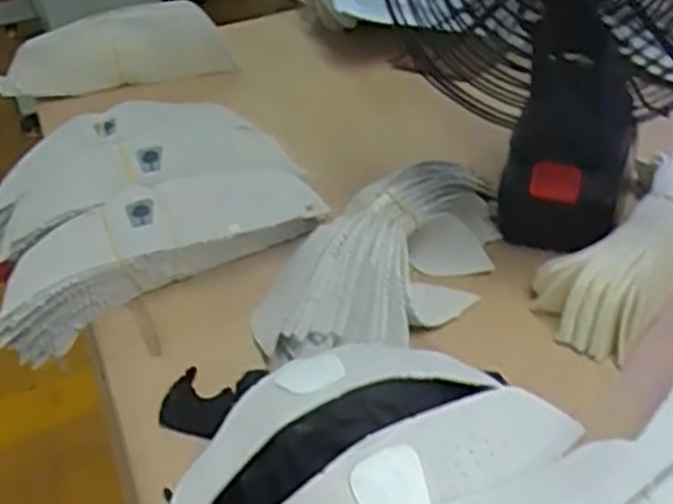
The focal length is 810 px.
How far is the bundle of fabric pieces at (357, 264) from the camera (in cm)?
50.0
